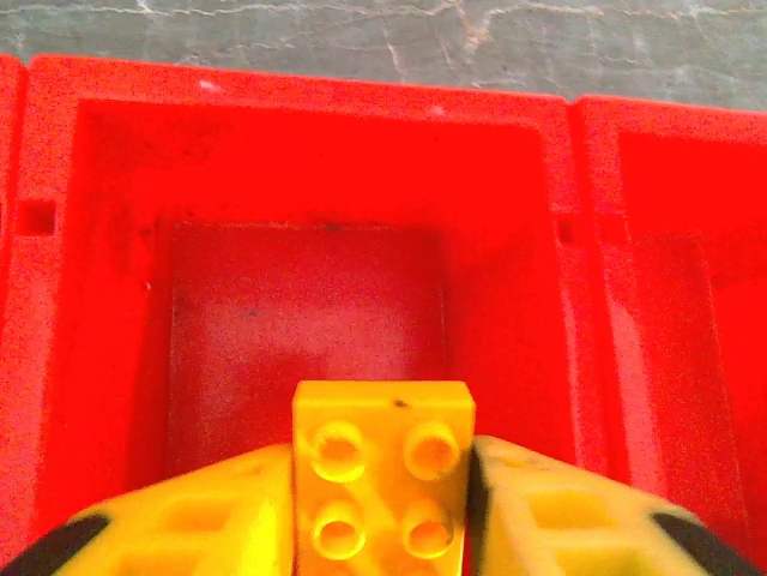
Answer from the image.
horizontal and vertical gripper correction for the yellow lego @ (x=381, y=449) = left: 0.0 cm, up: 1.2 cm
